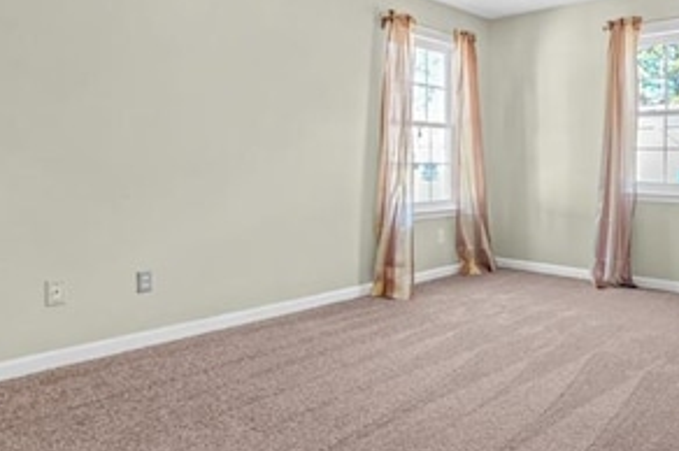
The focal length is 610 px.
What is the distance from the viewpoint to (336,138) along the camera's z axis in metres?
4.46

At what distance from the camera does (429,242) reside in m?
5.22

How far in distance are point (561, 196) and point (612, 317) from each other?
5.32 feet

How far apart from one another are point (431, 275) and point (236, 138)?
6.81 feet

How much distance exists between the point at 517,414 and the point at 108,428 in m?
1.56

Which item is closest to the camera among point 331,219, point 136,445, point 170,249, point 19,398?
point 136,445

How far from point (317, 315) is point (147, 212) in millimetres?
1222

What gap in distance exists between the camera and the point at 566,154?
16.6 feet

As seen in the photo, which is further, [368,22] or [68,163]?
[368,22]

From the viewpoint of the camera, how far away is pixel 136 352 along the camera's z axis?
3626 mm

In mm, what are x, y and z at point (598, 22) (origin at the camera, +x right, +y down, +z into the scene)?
(2188, -1727, 4704)

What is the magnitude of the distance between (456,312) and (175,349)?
1.67 meters

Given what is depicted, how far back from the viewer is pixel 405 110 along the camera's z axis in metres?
4.67

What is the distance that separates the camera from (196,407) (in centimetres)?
282

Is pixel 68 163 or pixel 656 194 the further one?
pixel 656 194

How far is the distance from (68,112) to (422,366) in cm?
216

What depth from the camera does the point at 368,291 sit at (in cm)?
470

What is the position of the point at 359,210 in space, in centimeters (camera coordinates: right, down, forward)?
(19, -13, 464)

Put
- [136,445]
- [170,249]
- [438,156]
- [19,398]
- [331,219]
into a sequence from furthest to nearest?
[438,156]
[331,219]
[170,249]
[19,398]
[136,445]

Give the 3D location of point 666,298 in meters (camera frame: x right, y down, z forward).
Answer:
(2.37, 0.54, 4.11)

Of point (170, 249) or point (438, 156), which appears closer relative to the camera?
point (170, 249)

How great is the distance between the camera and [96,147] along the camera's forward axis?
3.49 metres

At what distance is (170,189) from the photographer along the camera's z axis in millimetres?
3762
